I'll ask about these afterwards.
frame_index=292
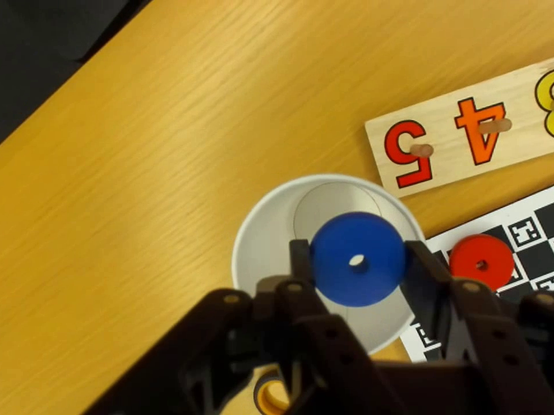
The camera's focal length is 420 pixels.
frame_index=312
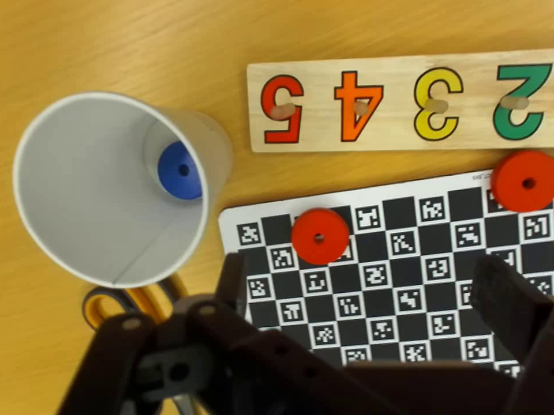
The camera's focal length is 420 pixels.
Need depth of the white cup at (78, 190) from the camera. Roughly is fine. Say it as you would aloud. twenty-one centimetres
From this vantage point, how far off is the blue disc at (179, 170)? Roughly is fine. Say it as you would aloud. twenty-seven centimetres
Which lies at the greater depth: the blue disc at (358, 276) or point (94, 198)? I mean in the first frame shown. point (94, 198)
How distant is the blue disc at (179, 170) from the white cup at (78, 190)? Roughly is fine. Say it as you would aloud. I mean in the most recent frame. eight centimetres
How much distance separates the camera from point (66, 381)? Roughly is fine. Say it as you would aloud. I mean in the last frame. thirty-six centimetres
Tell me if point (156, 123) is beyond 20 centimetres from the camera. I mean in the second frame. yes
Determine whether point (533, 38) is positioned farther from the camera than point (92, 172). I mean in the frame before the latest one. no
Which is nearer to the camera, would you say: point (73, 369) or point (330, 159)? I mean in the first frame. point (330, 159)
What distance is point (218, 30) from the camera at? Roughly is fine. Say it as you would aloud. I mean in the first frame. twenty-nine centimetres
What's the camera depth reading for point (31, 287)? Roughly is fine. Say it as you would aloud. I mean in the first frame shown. thirty-six centimetres
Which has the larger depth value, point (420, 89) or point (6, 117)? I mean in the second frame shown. point (6, 117)
